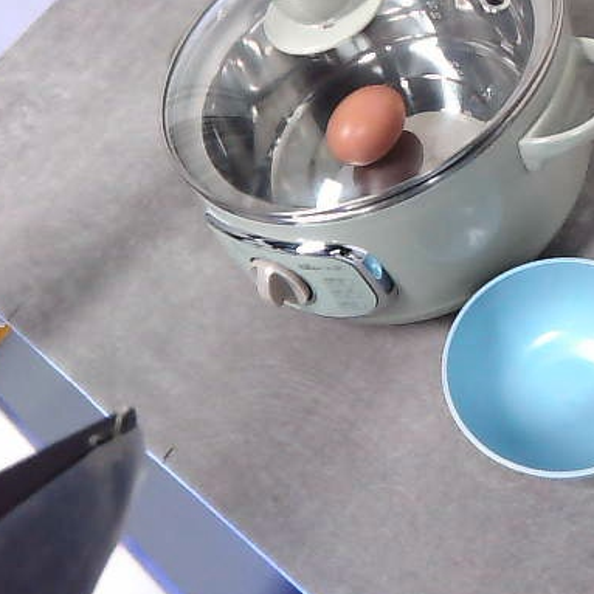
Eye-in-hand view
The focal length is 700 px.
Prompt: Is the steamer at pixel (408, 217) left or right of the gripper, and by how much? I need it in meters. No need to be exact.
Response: Approximately 0.01 meters right.

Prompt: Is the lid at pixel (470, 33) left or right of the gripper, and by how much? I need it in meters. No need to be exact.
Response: Approximately 0.05 meters right.

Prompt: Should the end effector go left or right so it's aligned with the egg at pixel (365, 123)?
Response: Left, I think.

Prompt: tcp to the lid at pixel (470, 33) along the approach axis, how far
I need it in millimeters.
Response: I'd say 368 millimeters.

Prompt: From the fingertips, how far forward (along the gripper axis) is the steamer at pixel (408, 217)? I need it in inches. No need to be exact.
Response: Around 9 inches forward.

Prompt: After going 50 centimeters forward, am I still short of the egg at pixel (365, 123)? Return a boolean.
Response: false

